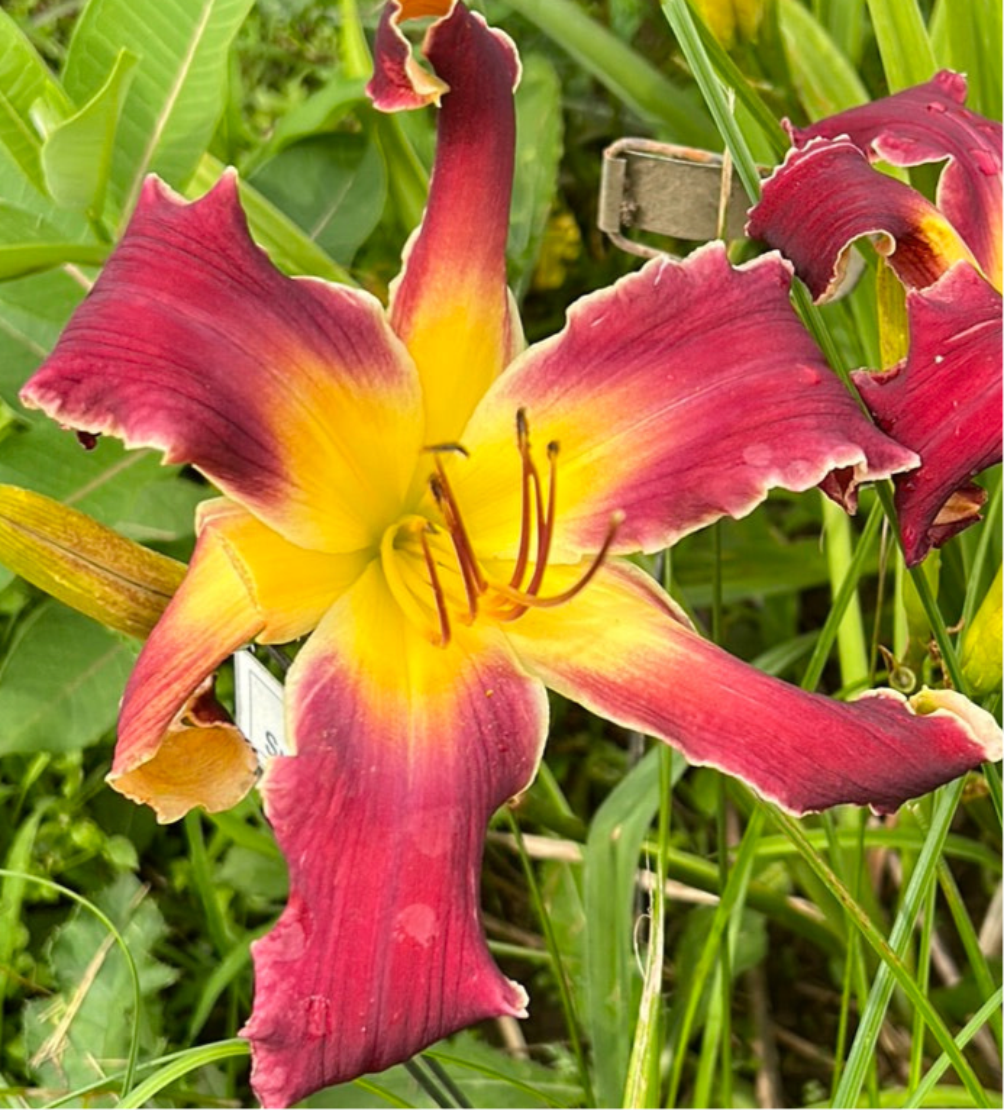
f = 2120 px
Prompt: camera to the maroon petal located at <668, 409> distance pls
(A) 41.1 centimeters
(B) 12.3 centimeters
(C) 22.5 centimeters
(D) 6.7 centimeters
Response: (A)

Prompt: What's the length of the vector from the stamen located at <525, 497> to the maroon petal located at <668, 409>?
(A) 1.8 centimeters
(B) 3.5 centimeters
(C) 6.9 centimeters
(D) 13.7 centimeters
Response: (B)

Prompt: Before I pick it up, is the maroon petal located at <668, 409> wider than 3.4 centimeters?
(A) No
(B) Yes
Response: (B)

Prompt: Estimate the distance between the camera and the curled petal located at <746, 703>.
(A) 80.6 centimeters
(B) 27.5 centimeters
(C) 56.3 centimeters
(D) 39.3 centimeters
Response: (D)

